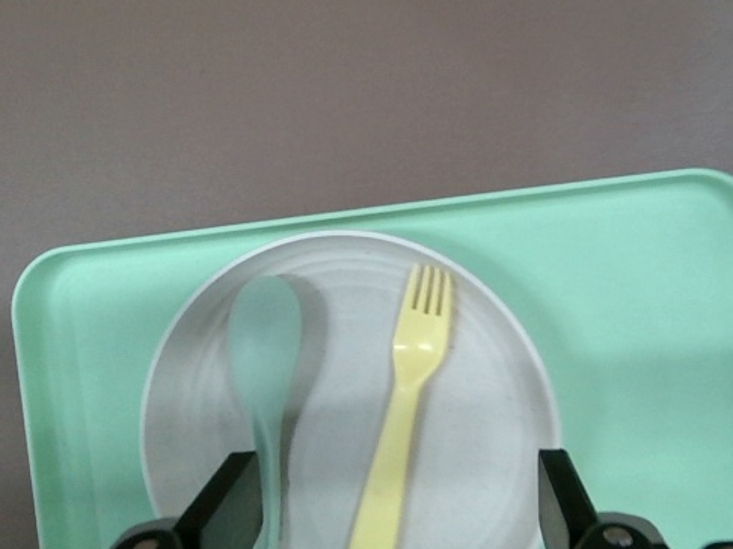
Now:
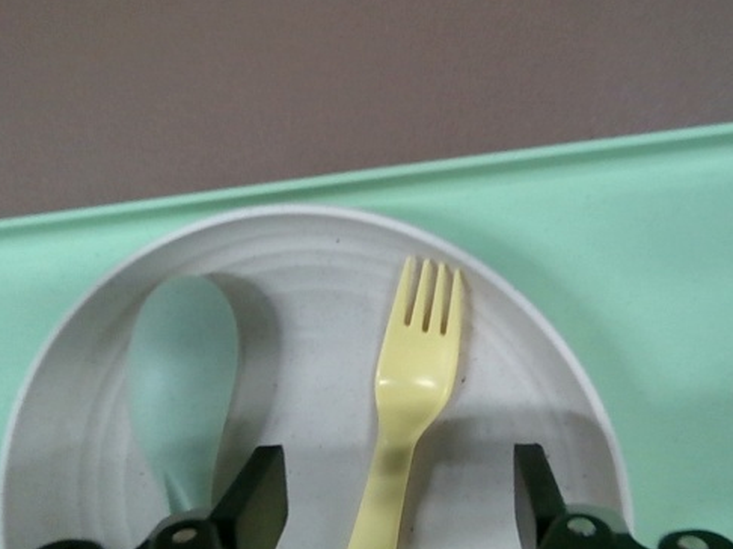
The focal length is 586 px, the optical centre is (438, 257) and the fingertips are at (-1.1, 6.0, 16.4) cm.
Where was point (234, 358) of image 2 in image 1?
[298, 333]
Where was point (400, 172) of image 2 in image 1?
[410, 206]
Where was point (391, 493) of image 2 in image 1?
[402, 423]
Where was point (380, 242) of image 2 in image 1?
[396, 253]
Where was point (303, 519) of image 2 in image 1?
[343, 443]
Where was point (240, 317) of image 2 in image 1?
[302, 305]
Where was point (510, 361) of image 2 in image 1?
[483, 333]
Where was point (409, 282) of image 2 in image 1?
[415, 281]
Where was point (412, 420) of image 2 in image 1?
[417, 372]
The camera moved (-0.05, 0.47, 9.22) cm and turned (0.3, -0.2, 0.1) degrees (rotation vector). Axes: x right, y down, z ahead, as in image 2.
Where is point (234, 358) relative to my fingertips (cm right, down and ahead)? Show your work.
Match in image 1: (298, 333)
Lens distortion: small
With the camera's turn undone = (298, 333) rotated by (-0.3, 0.2, -0.1) degrees = (300, 336)
Parallax in x = 300 − 234 = 66 px
Pixels from centre = 300 − 438 = -138 px
Depth = (focal length × move right − pixels from centre × move ahead) / parallax = (586 × (-0.05) − (-138) × 9.22) / 66 = (-29.3 − (-1272.36)) / 66 = 1243.06 / 66 = 18.8 cm
Right of the camera = (x − centre x) × depth / focal length = (234 − 438) × 18.8 / 586 = -6.5 cm
Down from the camera = (y − centre y) × depth / focal length = (358 − 257) × 18.8 / 586 = 3.2 cm
From the fingertips = (right, down, depth) − fingertips = (-6.5, 3.2, 18.8) − (-1.1, 6.0, 16.4) = (-5.4, -2.8, 2.4) cm
If I closed now, would that point be between the fingertips? no
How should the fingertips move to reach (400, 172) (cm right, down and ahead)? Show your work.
Match in image 1: (410, 206)
Lens distortion: small
With the camera's turn undone = (410, 206) rotated by (-0.3, 0.2, -0.1) degrees = (412, 209)
Parallax in y = 209 − 172 = 37 px
Pixels from centre = 209 − 257 = -48 px
Depth = (focal length × move down − pixels from centre × move ahead) / parallax = (586 × 0.47 − (-48) × 9.22) / 37 = (275.42 − (-442.56)) / 37 = 717.98 / 37 = 19.4 cm
Right of the camera = (x − centre x) × depth / focal length = (400 − 438) × 19.4 / 586 = -1.3 cm
Down from the camera = (y − centre y) × depth / focal length = (172 − 257) × 19.4 / 586 = -2.8 cm
From the fingertips = (right, down, depth) − fingertips = (-1.3, -2.8, 19.4) − (-1.1, 6.0, 16.4) = (-0.2, -8.8, 3.0) cm
If I closed now, would that point be between the fingertips? no
